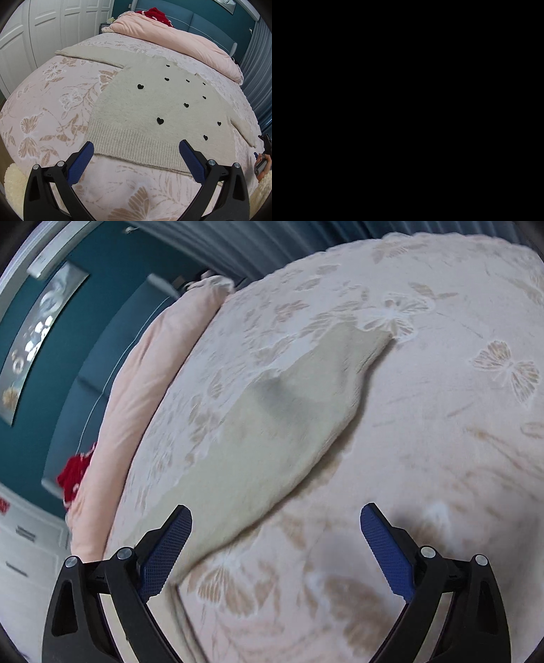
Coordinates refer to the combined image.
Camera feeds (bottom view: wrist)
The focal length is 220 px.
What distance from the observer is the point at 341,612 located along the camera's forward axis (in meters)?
0.11

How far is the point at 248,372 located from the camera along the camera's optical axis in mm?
373

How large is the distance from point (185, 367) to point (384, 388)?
2.710ft

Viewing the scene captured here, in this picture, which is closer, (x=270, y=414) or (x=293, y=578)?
(x=293, y=578)

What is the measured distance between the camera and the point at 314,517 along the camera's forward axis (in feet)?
0.55

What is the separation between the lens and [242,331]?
1.715 feet

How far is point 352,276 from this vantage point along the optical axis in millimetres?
295

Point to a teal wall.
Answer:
(13, 440)

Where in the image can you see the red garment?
(76, 474)

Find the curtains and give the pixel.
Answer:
(275, 234)

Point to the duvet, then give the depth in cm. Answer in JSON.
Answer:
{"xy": [162, 359], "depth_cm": 85.9}

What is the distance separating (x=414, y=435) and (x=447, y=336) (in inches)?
4.51

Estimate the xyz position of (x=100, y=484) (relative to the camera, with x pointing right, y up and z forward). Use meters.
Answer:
(-0.714, -0.168, 0.693)

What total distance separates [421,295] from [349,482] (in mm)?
252

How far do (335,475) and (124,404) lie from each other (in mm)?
976

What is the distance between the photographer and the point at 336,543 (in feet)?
0.47

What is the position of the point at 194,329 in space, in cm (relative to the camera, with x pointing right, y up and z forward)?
(-37.8, 54.4, 91.4)

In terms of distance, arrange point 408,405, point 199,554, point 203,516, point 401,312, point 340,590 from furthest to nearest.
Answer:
point 203,516, point 199,554, point 401,312, point 408,405, point 340,590

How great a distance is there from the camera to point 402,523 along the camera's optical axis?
118 millimetres

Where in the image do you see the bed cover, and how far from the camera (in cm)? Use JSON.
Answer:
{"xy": [451, 422], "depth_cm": 11.9}

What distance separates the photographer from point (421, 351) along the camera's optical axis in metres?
0.16

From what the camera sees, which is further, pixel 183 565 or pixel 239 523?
pixel 183 565
